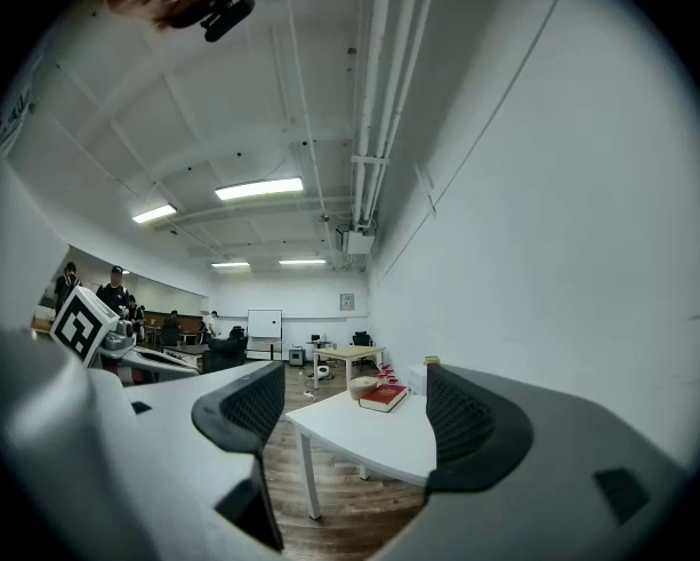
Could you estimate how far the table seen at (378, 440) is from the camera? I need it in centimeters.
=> ~51.7 cm
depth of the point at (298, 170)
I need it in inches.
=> ~103.2 in
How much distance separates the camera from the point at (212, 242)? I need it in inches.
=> ~175.4 in
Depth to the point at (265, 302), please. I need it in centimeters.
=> ~568.2 cm
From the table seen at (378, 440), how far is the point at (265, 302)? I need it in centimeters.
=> ~599.0 cm
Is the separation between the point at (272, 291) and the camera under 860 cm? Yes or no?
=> yes
